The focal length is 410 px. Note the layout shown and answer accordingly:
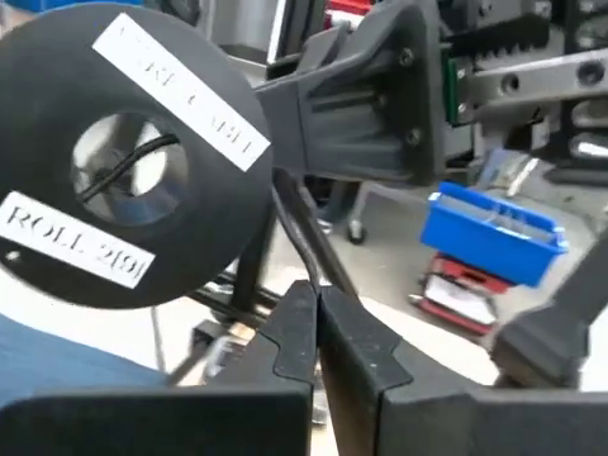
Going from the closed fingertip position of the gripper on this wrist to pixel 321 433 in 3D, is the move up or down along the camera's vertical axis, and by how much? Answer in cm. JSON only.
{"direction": "down", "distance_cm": 21.1}

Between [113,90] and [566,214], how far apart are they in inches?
182.51

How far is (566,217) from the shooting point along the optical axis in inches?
153.75

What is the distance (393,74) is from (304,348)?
0.09 m

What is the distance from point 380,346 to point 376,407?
1.1cm

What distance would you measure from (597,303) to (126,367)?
1.918 feet

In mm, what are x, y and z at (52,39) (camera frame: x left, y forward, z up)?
(55, 86, 41)

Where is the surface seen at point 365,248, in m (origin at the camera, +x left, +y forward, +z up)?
(-0.368, 2.521, -0.128)

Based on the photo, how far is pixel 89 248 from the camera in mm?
96

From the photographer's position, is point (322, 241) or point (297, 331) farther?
point (322, 241)

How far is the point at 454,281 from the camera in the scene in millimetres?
2102

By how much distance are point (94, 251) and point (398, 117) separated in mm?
96

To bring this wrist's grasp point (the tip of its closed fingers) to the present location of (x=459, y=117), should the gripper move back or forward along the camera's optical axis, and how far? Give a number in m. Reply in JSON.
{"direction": "forward", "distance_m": 0.032}

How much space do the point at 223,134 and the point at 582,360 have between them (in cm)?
47.0

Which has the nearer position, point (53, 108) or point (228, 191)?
point (53, 108)

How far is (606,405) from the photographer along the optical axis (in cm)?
3.7

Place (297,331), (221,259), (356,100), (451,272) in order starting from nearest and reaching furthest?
(297,331)
(221,259)
(356,100)
(451,272)

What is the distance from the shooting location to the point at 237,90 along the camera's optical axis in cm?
11.1

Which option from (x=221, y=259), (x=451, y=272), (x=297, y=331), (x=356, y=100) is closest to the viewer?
(x=297, y=331)

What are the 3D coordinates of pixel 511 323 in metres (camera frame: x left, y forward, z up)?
(-0.228, 0.464, -0.106)

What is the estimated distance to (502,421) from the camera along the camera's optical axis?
0.120 ft

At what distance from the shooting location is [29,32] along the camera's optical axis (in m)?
0.08

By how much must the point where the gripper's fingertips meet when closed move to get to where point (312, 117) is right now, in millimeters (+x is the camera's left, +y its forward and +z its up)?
(1, 20, 54)

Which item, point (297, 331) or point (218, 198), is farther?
point (218, 198)

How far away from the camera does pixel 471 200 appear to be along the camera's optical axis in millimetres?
2055

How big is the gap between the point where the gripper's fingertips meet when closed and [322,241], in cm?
38.6

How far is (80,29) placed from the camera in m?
0.09
